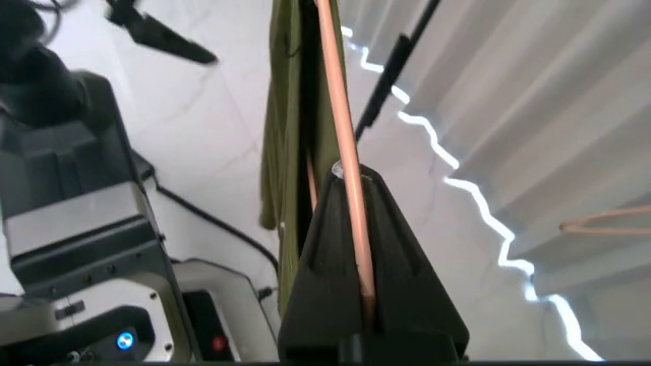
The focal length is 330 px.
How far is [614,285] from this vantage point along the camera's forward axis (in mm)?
1094

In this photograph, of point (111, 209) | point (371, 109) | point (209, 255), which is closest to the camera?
point (111, 209)

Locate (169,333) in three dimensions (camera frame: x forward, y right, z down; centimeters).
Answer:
(35.6, -16.7, 16.8)

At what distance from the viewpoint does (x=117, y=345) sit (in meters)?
0.359

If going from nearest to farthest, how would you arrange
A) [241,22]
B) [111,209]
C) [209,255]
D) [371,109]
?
[111,209]
[371,109]
[209,255]
[241,22]

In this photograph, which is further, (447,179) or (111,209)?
(447,179)

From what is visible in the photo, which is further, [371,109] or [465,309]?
[465,309]

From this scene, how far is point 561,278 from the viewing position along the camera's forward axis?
1.194 m

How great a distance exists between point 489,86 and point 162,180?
128.9 centimetres

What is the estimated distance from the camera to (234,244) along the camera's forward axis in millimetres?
1133

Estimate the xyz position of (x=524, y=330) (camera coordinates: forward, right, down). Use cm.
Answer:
(121.2, 76.2, 56.4)

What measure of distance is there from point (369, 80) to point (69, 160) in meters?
1.516

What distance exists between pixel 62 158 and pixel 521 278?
1530 mm

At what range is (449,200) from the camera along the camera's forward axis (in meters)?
1.443

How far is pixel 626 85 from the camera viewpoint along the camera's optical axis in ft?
2.931

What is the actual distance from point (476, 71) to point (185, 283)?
1.295 meters

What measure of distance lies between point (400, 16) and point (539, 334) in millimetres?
1467

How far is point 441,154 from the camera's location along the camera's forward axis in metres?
1.567

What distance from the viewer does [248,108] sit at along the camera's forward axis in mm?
1459

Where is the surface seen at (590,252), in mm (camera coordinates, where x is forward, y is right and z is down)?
(1103, 921, 246)

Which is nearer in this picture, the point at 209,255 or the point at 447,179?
the point at 209,255

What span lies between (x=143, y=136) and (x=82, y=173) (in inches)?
36.88

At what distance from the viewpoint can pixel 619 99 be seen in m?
0.913
